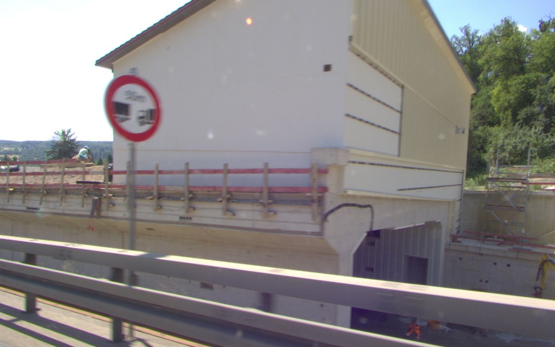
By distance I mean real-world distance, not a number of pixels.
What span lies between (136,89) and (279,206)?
22.9ft

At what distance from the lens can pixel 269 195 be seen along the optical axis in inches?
441

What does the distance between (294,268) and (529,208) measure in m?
24.5

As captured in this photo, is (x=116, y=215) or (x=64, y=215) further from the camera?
(x=64, y=215)

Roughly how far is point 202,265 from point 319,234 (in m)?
5.71

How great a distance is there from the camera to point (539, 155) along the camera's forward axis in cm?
5014

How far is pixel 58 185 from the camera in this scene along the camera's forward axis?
17.4 meters

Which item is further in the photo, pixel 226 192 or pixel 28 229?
pixel 28 229

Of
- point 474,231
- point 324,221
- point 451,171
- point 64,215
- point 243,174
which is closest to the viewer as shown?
point 324,221

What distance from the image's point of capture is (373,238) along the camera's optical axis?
28.0 m

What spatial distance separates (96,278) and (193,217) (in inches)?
317

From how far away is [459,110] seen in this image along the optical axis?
26088 millimetres

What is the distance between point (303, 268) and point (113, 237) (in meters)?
9.52

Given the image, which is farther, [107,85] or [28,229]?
[28,229]

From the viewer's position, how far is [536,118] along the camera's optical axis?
194 ft

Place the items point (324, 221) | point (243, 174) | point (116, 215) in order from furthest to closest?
point (116, 215) → point (243, 174) → point (324, 221)

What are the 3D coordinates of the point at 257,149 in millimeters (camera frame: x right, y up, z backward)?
(-613, 697, -12184)

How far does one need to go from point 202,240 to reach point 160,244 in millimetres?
2254

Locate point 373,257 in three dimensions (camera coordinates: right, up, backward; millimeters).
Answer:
(7039, -5942, -27856)

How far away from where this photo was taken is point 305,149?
37.0 feet

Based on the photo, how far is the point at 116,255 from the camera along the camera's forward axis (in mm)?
16973

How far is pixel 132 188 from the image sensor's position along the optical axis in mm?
14448

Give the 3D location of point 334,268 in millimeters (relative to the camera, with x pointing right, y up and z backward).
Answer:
(1676, -2672, -11191)
